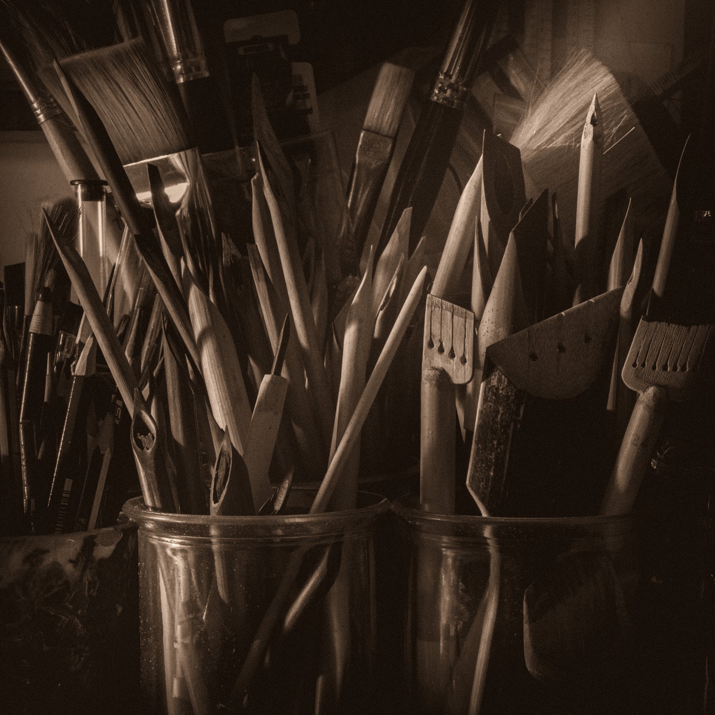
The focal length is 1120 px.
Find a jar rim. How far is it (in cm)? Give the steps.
Pixel: (268, 520)
Edge pixels: (131, 518), (388, 507)
Apparent span = √((388 − 131)² + (518 − 507)²) = 257 px
Real span ≈ 8.4 cm
Distance from the camera = focal length × real span / apparent span = 1120 × 8.4 / 257 = 36.6 cm
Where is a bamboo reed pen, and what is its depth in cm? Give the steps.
Pixel: (587, 204)
Edge pixels: (582, 301), (595, 94)
Apparent span = √((595 − 582)² + (301 − 94)²) = 207 px
Real span ≈ 7.3 cm
Distance from the camera = focal length × real span / apparent span = 1120 × 7.3 / 207 = 39.5 cm
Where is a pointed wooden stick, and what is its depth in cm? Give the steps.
Pixel: (301, 313)
Edge pixels: (258, 154), (329, 442)
Apparent span = √((329 − 258)² + (442 − 154)²) = 297 px
Real span ≈ 10.7 cm
Distance from the camera = focal length × real span / apparent span = 1120 × 10.7 / 297 = 40.4 cm
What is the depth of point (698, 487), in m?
0.395
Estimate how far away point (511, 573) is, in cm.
36.1
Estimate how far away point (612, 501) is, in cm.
36.5
